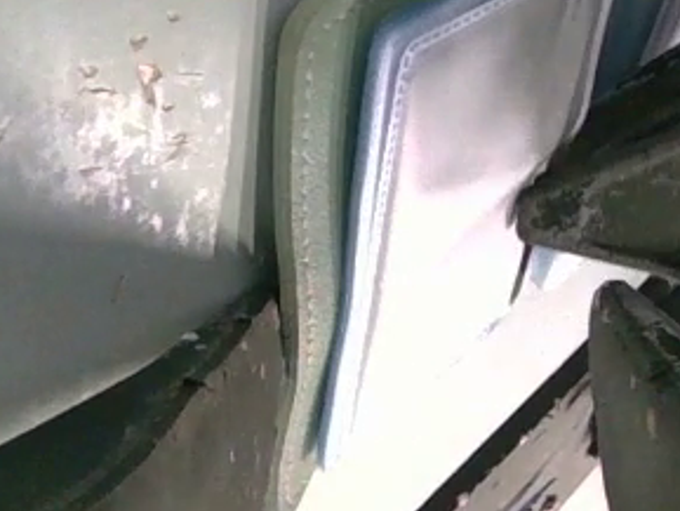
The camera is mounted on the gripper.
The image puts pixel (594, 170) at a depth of 171 mm.
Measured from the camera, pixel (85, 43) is 99 mm away.
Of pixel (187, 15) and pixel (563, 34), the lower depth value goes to pixel (187, 15).
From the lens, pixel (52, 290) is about 117 mm away.
